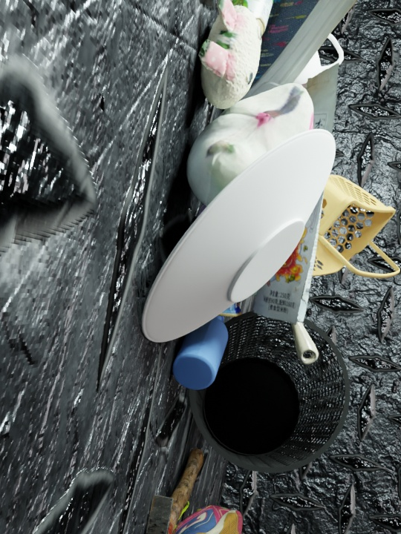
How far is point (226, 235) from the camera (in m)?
0.560
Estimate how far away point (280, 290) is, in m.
0.723
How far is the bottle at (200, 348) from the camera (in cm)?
78.7
